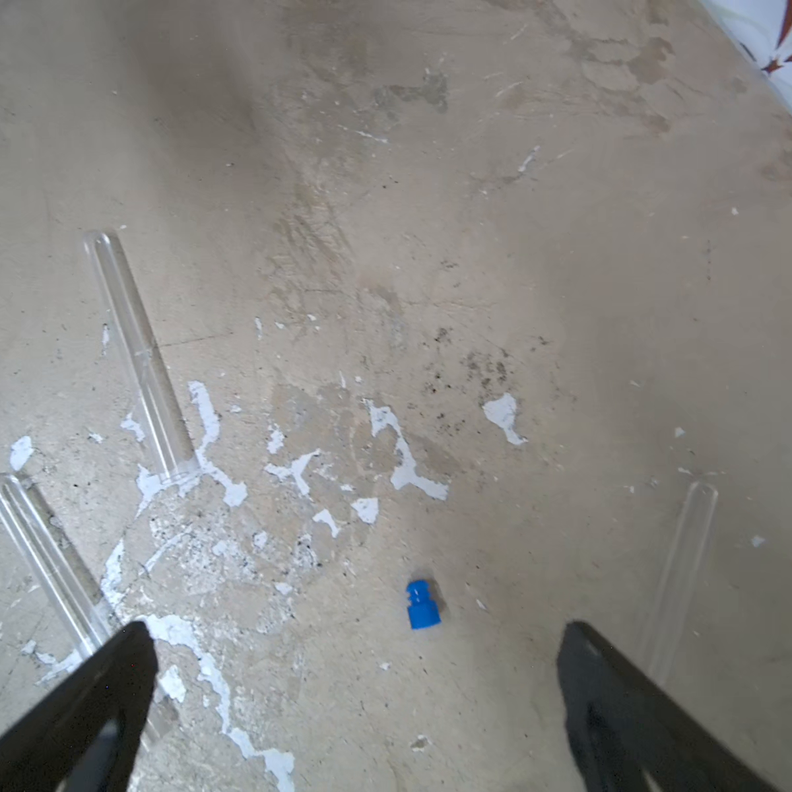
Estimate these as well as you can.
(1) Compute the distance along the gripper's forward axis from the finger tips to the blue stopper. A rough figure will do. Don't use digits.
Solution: Nine centimetres.
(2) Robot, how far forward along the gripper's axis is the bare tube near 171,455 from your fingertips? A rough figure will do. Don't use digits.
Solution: Fourteen centimetres.
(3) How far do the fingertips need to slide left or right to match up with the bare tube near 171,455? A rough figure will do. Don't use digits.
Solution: Ten centimetres left.
